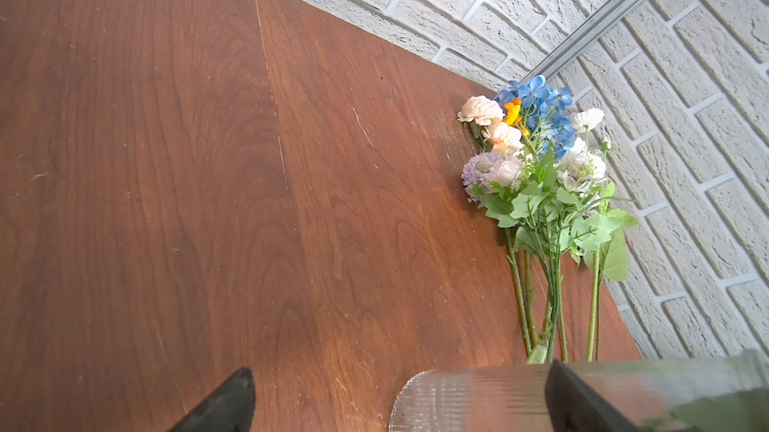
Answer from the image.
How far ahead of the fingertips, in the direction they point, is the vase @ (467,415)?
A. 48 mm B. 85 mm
A. 48 mm
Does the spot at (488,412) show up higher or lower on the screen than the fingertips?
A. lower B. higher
A. lower
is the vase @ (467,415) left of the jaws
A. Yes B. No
B. No
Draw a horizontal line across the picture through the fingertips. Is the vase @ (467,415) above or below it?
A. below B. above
A. below
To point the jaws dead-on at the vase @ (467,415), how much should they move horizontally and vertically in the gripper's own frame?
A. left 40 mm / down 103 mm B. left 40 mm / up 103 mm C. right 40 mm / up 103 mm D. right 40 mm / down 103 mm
D. right 40 mm / down 103 mm
